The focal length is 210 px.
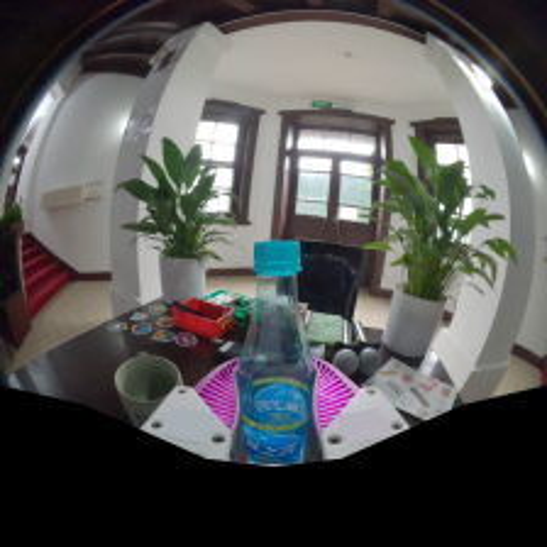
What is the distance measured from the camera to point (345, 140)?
3.785 m

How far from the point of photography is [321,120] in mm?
3644

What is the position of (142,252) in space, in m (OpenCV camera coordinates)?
(-0.917, -0.136, 1.274)

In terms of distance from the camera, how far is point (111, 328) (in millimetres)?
444

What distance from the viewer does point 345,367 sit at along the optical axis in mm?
390

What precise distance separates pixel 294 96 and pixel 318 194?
2425mm

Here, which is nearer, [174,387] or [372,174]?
[174,387]

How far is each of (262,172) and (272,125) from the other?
113.8cm

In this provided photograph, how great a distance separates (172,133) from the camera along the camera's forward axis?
1255mm

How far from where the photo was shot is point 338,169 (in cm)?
401.3

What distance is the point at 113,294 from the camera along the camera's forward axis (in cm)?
136.8

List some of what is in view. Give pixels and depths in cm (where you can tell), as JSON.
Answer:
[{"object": "dark table", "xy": [98, 367]}, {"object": "light blue cap", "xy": [279, 257], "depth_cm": 11.3}, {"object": "dark wooden double door", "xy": [330, 177], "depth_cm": 411.0}]

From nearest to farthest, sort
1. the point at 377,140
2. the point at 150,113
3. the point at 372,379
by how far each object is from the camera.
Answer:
the point at 372,379, the point at 150,113, the point at 377,140

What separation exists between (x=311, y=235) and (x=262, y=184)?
1.533 m

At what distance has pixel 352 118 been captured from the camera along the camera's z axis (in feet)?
10.538

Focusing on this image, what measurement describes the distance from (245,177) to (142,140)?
3.320 metres

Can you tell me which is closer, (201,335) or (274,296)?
(274,296)

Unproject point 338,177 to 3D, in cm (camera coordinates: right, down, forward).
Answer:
(133.7, -201.2, 405.5)
